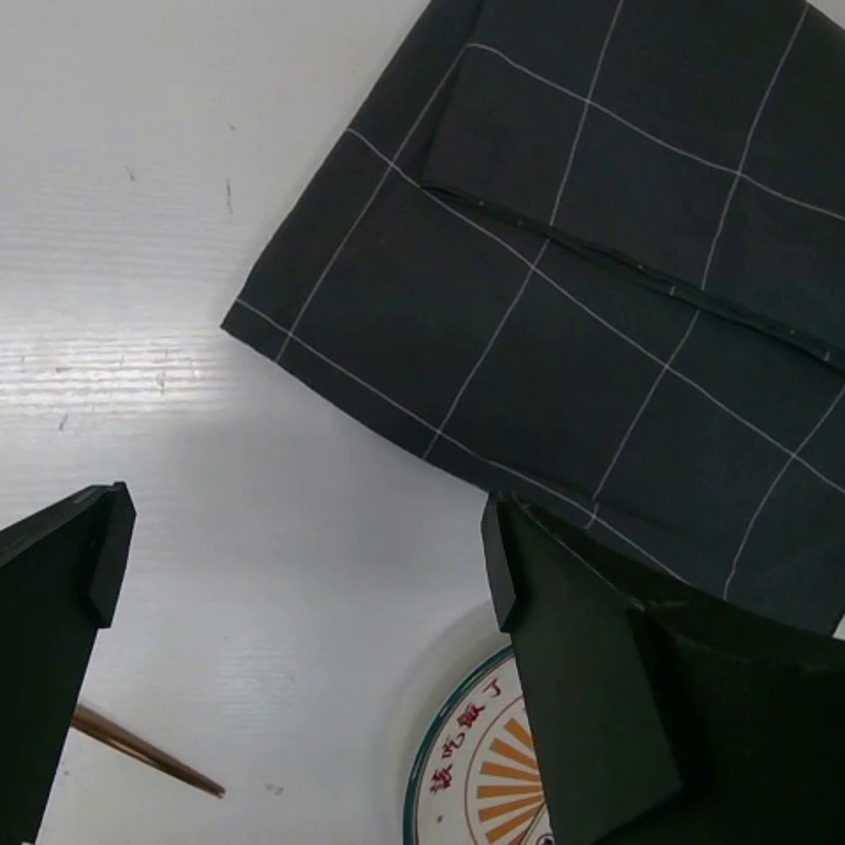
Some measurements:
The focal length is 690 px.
Turning the image 90 degrees counterclockwise, in which half would the thin copper-coloured utensil seen at [113, 734] land, top or bottom?
Bottom
Which side edge of the image, right or left, would the thin copper-coloured utensil seen at [113, 734] reach first if pushed sideways along the shortest route out?
Left
